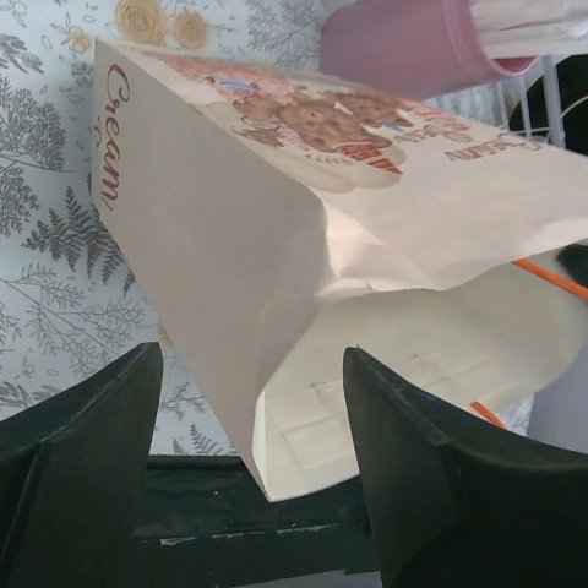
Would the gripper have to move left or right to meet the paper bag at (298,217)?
Right.
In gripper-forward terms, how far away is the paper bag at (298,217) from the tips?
3.6 cm.
